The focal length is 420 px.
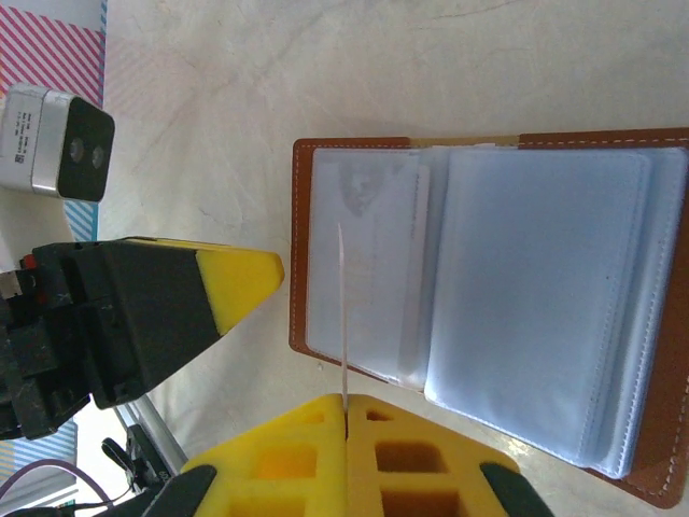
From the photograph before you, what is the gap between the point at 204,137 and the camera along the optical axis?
0.294m

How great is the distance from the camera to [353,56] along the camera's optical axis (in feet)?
0.630

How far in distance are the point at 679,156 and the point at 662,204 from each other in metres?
0.012

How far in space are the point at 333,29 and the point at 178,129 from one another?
0.170 meters

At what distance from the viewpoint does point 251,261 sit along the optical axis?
0.176 metres

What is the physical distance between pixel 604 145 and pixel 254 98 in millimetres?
189

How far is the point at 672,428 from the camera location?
11.5cm

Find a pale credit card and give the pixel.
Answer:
(343, 311)

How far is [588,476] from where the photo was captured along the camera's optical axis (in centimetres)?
13.7

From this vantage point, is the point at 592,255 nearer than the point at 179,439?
Yes

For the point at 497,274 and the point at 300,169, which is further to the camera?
the point at 300,169

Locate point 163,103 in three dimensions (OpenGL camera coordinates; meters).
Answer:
(-0.141, 0.125, -0.336)

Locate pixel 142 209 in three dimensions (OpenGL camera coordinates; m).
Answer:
(-0.179, 0.046, -0.383)

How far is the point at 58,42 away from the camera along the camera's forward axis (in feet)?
1.461

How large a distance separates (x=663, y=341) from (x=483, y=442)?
76 millimetres

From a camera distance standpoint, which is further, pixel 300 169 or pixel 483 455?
pixel 300 169

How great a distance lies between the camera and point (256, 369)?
270mm

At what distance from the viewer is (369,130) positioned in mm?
189
